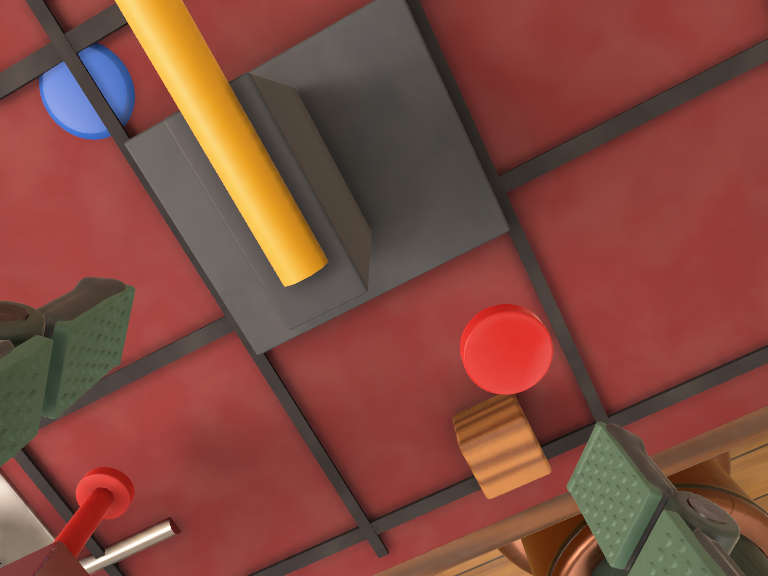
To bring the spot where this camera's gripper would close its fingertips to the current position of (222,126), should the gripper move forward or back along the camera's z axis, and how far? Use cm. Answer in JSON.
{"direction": "forward", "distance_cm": 4.6}

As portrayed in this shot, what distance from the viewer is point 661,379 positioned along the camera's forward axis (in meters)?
0.427

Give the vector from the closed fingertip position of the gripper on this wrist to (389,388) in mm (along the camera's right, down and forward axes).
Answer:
(10, 44, 257)

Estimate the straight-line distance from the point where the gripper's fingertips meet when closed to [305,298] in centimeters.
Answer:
8.6

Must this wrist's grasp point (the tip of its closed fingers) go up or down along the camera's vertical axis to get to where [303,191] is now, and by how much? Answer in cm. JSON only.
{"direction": "up", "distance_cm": 7.0}

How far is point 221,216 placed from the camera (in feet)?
0.774

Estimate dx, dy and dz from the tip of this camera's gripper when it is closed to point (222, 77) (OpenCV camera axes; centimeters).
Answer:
(-5.5, -11.0, 4.9)

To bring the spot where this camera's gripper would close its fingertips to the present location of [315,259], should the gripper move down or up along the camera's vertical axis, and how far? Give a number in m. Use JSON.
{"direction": "up", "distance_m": 0.042}

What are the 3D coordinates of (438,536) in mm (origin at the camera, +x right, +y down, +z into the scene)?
(44, 200, 464)

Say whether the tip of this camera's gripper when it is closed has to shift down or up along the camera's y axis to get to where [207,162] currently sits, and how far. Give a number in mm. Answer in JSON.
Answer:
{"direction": "up", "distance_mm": 80}

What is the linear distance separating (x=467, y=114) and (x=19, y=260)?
0.318 m

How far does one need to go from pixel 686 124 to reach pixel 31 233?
44.1cm

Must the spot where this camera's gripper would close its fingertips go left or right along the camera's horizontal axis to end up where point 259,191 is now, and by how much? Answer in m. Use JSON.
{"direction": "left", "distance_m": 0.042}

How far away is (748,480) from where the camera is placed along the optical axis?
53.16 inches

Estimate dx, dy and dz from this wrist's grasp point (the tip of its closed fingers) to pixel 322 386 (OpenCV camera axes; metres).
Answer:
(-0.039, 0.042, 0.256)

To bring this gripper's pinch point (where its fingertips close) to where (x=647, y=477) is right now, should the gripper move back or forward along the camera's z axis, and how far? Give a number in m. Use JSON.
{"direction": "back", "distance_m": 0.023}

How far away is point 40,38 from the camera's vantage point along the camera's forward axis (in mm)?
356

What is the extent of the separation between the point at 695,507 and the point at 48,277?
40.8 centimetres

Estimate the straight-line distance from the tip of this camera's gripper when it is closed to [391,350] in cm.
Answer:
24.9

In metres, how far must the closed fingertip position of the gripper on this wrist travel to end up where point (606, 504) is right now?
0.073
